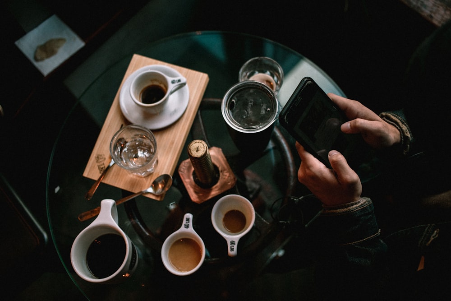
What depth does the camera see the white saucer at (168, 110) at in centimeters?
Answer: 55
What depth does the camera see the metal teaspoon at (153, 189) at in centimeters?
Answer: 53
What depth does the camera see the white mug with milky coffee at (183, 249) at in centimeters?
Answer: 49
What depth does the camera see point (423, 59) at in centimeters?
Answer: 58
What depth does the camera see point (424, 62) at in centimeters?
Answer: 58
